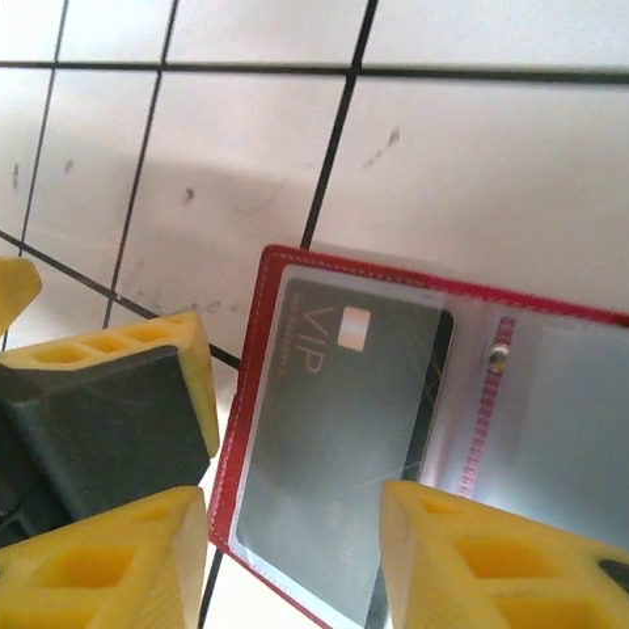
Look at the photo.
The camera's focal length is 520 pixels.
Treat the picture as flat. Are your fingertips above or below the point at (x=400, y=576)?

Above.

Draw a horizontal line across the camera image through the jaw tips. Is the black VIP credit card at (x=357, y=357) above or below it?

Above.

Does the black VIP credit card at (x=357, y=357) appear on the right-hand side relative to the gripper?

Yes.

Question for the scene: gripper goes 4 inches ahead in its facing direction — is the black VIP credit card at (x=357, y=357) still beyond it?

No.

